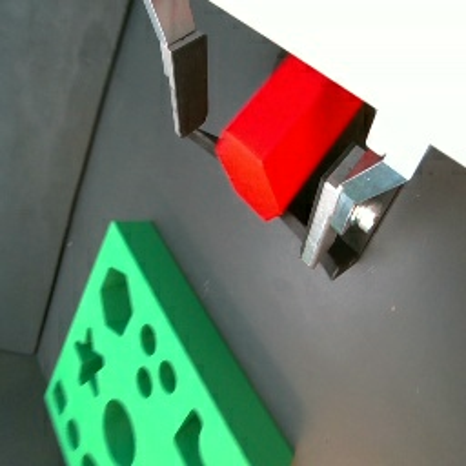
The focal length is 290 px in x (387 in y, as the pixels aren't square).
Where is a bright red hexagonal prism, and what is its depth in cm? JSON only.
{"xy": [283, 135], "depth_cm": 14.1}
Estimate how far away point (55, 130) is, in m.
0.36
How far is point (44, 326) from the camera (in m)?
0.47
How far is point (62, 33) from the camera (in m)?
0.33
